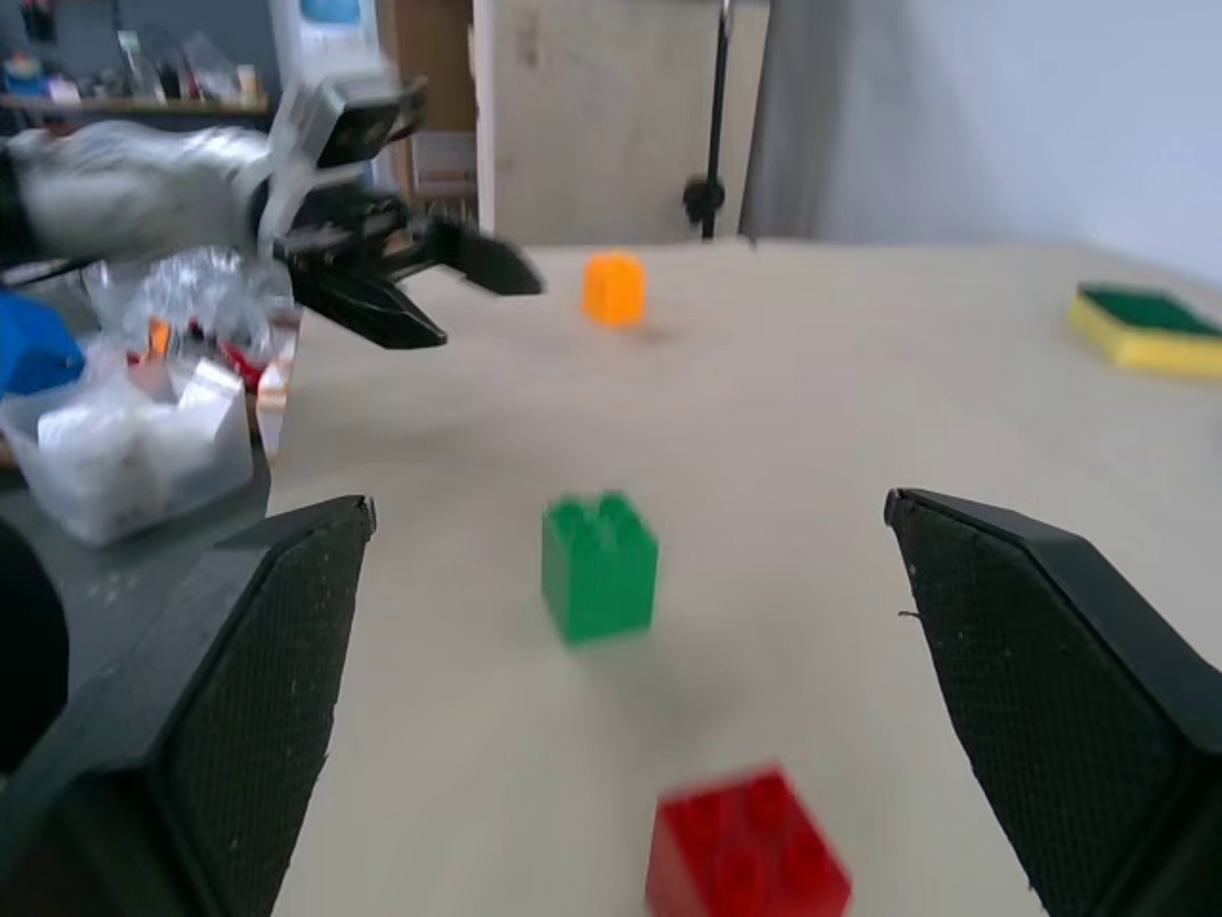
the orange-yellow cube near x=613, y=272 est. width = 4.2 cm
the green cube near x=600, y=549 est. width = 4.1 cm
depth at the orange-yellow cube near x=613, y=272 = 52.5 cm
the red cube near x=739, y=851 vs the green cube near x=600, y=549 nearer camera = the red cube
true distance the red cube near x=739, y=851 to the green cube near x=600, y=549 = 10.8 cm
